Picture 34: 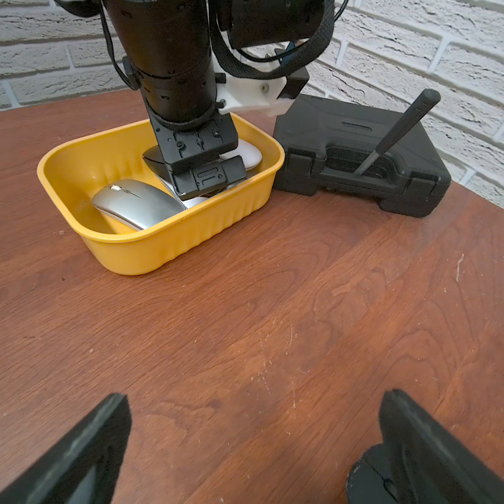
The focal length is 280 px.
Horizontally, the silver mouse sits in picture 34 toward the left.
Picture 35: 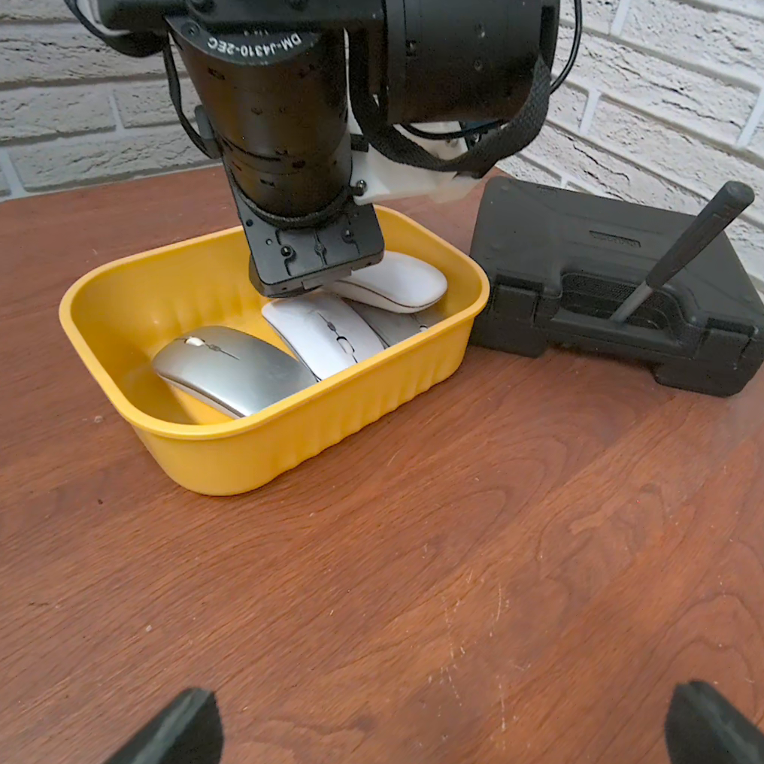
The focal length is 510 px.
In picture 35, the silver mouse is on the left.
